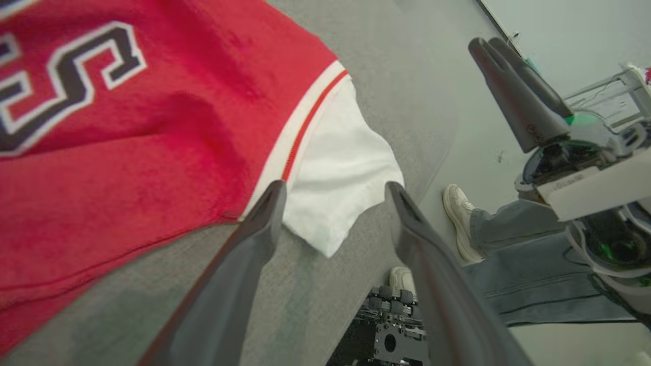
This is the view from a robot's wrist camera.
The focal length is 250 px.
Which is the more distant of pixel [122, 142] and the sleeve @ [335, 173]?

I think the sleeve @ [335, 173].

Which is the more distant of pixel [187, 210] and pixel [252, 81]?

I think pixel [252, 81].

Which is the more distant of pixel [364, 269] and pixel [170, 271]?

I think pixel [364, 269].

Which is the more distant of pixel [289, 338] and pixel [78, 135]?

I think pixel [289, 338].

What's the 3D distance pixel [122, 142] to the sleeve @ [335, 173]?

The distance is about 11.7 centimeters.

